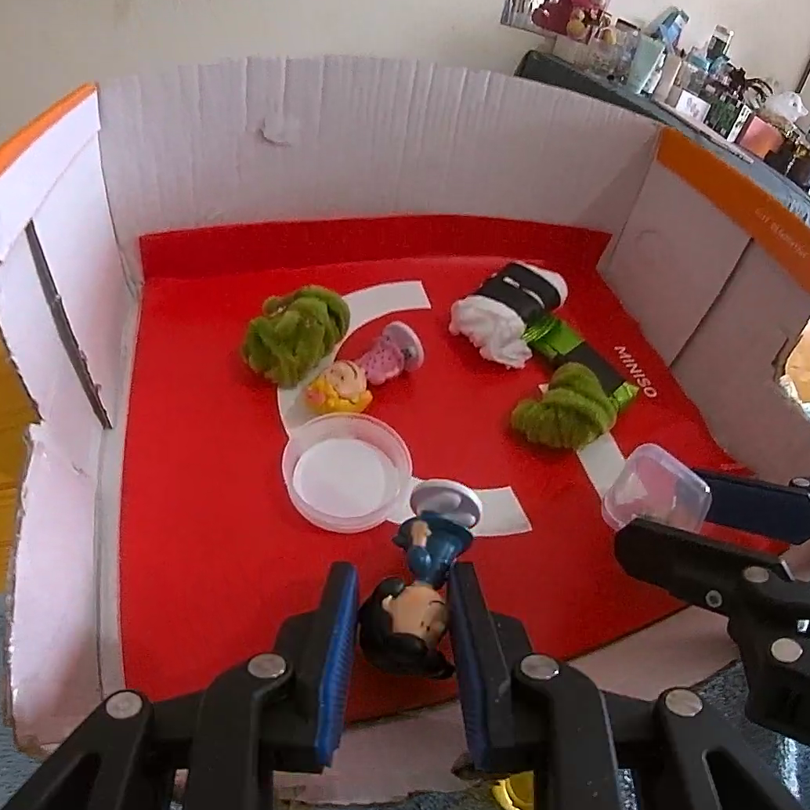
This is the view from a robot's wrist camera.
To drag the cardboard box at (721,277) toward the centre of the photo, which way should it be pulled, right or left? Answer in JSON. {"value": "left"}
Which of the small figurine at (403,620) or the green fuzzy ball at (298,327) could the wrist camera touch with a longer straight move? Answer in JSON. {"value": "the green fuzzy ball"}
